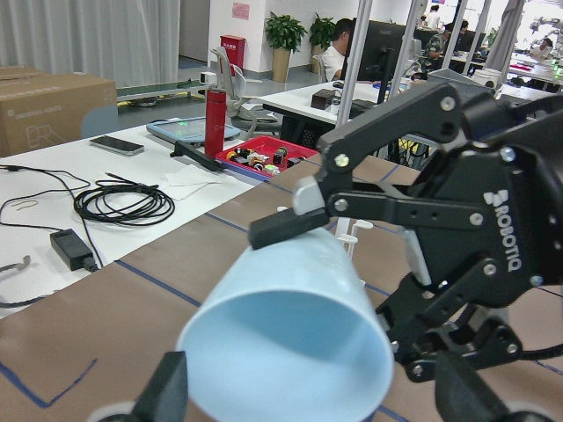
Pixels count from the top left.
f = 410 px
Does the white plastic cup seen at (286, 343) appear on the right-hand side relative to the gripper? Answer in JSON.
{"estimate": false}

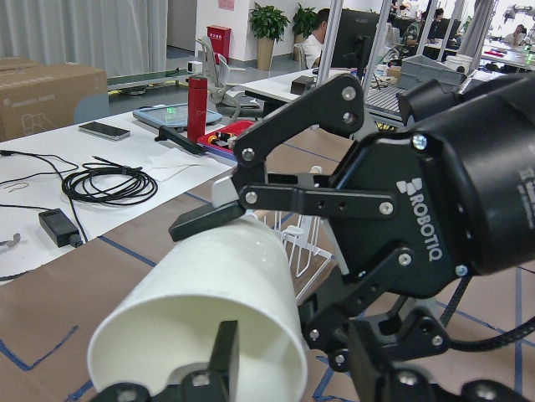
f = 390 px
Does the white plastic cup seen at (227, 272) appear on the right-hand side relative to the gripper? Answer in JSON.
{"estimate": false}

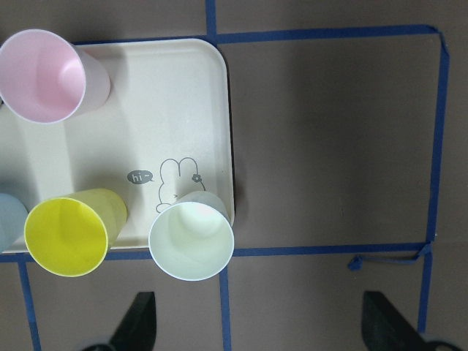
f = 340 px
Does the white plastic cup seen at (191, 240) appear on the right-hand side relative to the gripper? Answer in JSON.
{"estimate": false}

